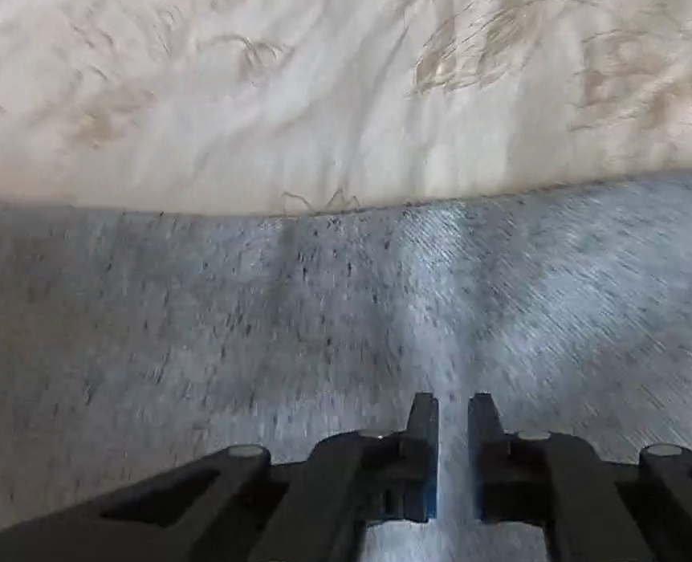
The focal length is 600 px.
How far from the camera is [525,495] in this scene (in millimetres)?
95

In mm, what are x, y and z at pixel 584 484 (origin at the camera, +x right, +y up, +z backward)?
(33, -29, -76)

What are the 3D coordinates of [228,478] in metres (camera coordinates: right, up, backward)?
(-0.018, -0.029, -0.085)

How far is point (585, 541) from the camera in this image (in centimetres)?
6.1

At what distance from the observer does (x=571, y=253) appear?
0.203 metres

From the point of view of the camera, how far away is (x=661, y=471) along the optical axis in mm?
77

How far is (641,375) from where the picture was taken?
17.6cm

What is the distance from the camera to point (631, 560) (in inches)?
2.21

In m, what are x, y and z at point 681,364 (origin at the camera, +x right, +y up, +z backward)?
(0.106, -0.027, -0.170)

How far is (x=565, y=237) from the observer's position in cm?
20.7

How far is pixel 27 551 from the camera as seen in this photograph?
61mm

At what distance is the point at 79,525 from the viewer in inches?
2.67

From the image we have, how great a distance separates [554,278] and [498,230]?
3.1cm
